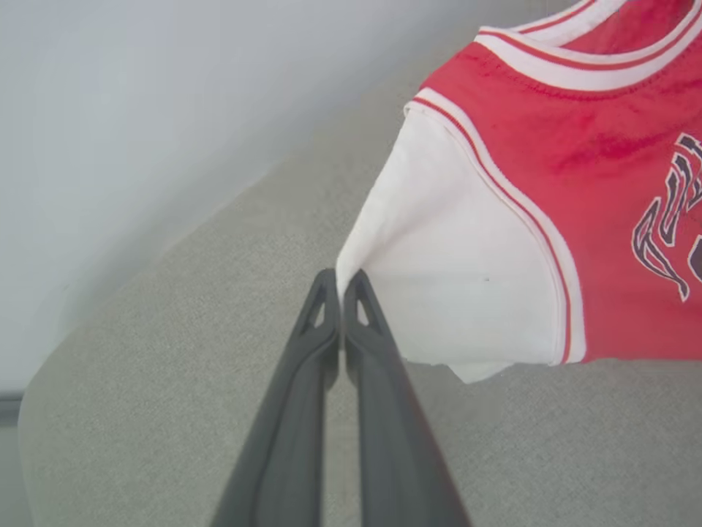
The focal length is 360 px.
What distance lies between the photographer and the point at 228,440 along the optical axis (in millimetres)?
318

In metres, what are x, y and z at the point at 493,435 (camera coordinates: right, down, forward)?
(0.109, 0.131, 0.270)

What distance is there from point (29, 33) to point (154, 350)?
0.322 metres

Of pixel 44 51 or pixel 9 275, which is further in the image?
pixel 9 275

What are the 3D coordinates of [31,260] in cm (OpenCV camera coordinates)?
(-44.2, -0.3, 49.1)

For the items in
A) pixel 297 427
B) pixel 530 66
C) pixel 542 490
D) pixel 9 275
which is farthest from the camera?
pixel 9 275

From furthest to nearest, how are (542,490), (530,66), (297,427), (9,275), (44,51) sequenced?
(9,275)
(44,51)
(542,490)
(530,66)
(297,427)

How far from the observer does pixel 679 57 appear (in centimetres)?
20.1

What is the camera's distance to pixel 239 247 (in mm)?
391

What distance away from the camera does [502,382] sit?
0.277 meters

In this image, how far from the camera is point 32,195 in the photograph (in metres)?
0.426

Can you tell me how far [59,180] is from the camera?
431 millimetres

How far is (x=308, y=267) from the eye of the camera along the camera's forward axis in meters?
0.354

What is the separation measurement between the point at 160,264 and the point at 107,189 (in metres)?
0.155

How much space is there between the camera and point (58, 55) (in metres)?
0.339

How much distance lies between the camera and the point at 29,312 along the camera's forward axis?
21.90 inches

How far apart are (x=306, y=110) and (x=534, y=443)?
20.42 inches

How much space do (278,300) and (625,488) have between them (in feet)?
1.027

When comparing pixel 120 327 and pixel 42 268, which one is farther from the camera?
pixel 42 268

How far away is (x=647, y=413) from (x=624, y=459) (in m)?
0.037

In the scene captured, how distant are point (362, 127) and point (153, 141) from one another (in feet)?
0.903

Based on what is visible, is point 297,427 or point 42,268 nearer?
point 297,427

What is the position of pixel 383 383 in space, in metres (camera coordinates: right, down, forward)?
(0.006, 0.023, 0.069)
